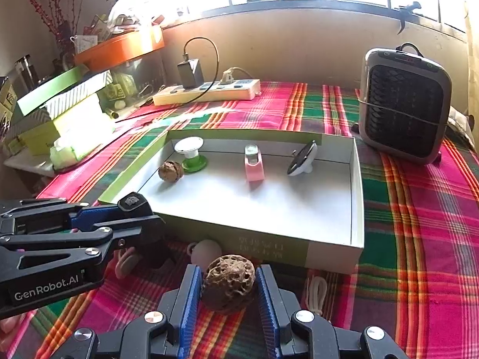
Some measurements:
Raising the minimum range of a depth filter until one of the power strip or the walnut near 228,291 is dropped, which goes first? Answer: the walnut
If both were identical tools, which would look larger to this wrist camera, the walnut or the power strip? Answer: the walnut
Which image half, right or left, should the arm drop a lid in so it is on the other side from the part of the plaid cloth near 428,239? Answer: left
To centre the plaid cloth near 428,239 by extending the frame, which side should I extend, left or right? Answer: right
